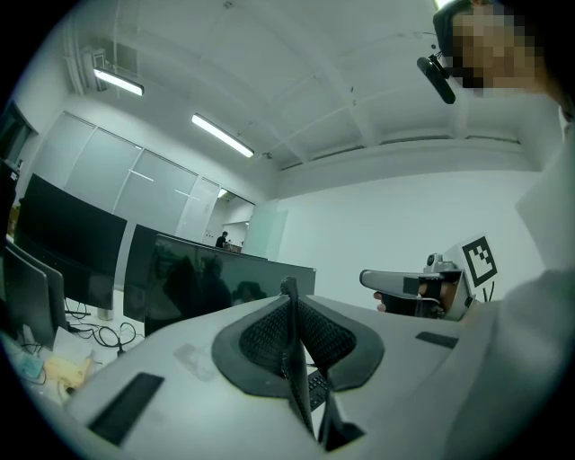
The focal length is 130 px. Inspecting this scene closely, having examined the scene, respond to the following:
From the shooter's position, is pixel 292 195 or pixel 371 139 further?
pixel 292 195

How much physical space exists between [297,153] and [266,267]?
119.19 inches

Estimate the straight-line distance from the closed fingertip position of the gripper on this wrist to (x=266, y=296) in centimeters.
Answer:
33.5

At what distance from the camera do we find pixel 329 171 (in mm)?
2530

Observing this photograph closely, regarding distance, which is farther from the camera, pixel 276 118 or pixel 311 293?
pixel 276 118

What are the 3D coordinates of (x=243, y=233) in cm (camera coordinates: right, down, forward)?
(-109.9, 11.9, 312.1)

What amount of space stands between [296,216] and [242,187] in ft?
4.689

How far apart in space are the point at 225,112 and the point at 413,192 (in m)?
3.365

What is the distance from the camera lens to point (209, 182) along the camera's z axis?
2341mm

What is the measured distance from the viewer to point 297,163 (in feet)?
11.150

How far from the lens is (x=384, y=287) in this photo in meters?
0.150

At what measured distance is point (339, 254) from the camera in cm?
169.1

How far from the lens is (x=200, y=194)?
7.307 feet

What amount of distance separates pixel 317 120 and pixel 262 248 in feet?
7.292

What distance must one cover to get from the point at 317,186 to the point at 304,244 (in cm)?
122.9

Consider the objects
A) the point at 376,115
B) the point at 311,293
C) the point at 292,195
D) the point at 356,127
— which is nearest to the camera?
the point at 311,293

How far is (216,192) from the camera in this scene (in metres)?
2.438

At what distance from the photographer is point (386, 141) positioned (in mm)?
1831

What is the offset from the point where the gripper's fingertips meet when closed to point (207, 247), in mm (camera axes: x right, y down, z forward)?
(-198, -8, 177)

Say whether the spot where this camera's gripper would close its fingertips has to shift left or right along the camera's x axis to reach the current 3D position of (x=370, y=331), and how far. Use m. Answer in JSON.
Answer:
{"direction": "right", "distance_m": 0.030}

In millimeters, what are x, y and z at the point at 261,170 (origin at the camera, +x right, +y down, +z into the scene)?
(-689, -1463, 3224)

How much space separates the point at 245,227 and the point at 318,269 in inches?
81.46

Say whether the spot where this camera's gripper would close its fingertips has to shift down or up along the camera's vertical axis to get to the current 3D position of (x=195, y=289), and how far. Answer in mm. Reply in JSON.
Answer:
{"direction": "down", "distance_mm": 82}

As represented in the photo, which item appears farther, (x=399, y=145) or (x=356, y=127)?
(x=356, y=127)

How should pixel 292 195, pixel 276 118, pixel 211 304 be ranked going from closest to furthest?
1. pixel 211 304
2. pixel 276 118
3. pixel 292 195

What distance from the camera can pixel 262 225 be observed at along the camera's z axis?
269.3 cm

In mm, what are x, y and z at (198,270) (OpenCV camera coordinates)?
(-202, 95, 261)
